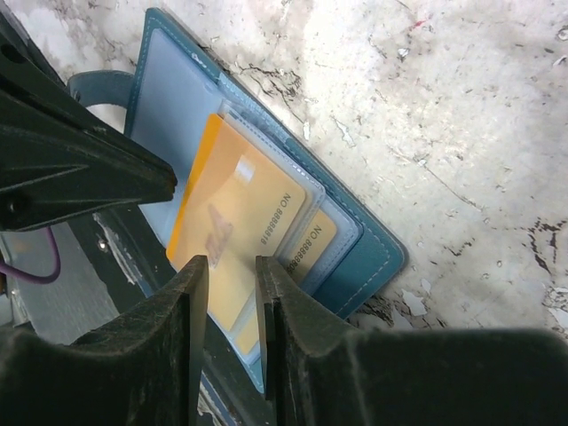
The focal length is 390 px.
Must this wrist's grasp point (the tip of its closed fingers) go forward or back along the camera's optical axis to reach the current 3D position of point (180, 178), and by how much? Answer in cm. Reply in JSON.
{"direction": "forward", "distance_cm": 3.6}

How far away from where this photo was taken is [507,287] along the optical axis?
10.4cm

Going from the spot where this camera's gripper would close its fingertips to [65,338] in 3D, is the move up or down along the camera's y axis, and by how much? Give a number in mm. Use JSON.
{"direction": "down", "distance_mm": 145}

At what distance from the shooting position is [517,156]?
9.6 cm

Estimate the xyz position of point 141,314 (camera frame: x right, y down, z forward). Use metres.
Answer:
(-0.033, 0.023, 0.085)

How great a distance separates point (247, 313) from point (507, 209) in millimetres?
108

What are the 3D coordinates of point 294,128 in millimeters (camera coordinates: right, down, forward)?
(3, -30, 140)

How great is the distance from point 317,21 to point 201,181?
0.261ft

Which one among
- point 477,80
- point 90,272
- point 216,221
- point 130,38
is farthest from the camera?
point 90,272

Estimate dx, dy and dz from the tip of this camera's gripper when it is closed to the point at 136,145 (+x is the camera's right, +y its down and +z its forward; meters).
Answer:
(-0.044, -0.048, 0.012)

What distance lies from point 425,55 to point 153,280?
0.683ft

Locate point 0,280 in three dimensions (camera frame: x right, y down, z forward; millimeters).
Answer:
(-526, 124, 665)

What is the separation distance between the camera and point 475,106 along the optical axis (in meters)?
0.10

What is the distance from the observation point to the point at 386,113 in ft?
0.38

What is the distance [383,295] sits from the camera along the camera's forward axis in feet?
0.42

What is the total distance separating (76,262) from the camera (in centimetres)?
35.7

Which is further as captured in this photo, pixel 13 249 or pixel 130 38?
pixel 13 249

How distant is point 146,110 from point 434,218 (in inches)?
5.86

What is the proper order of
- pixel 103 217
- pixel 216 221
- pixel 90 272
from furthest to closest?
pixel 90 272 > pixel 103 217 > pixel 216 221

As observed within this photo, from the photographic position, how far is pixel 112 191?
163 millimetres

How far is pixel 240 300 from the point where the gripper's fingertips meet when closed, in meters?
0.03

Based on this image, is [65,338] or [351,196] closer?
[351,196]

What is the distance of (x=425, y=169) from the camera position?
11.1cm

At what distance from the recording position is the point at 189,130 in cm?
17.3

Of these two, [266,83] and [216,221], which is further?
[216,221]

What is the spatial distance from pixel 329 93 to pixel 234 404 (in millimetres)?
175
